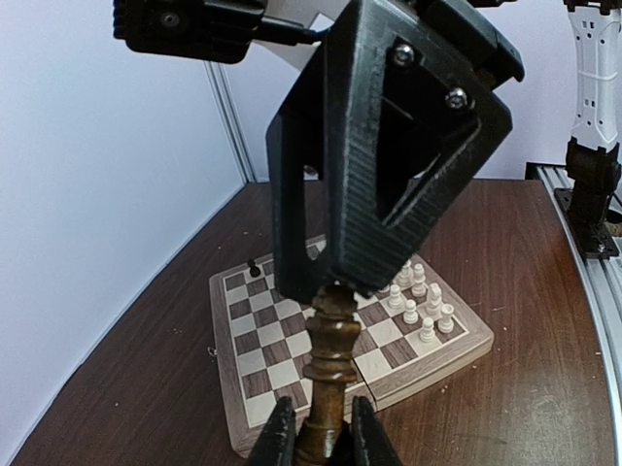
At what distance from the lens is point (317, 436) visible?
75 mm

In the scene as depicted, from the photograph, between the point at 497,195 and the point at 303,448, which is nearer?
the point at 303,448

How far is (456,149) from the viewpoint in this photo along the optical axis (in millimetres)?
88

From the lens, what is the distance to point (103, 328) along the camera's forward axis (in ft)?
1.598

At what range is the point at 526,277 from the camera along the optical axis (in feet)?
1.242

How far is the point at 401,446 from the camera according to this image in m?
0.254

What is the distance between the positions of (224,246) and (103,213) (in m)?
0.239

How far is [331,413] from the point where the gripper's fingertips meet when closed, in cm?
1.6

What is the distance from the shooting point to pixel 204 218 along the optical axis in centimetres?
74.2

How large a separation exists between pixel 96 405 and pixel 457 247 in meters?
0.572

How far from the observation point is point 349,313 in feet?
0.273

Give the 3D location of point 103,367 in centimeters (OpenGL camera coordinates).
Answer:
(-33.0, -19.0, -39.9)

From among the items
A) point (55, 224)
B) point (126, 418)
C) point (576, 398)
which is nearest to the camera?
point (576, 398)

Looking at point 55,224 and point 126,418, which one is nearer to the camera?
point 126,418

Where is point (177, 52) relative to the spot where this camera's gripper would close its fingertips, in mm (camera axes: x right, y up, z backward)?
(-54, 123, -7)

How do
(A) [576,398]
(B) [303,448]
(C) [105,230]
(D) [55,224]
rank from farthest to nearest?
(C) [105,230]
(D) [55,224]
(A) [576,398]
(B) [303,448]

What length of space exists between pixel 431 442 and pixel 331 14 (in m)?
0.323

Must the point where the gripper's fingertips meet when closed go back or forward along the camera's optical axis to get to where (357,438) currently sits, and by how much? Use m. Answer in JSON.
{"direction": "back", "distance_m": 0.025}

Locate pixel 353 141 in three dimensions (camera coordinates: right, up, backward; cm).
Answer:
(0.8, 2.3, -7.3)

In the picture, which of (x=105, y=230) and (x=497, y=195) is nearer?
(x=105, y=230)

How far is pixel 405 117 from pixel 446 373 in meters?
0.271

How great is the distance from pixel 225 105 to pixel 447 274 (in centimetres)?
66.5

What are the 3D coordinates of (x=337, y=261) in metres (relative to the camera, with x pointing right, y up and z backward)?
(0.004, -0.004, -0.070)

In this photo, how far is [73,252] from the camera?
0.439 meters

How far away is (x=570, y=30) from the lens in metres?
0.415

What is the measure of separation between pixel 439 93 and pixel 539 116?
66.5cm

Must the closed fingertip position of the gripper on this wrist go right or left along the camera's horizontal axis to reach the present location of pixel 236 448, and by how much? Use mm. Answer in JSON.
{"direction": "left", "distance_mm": 80}
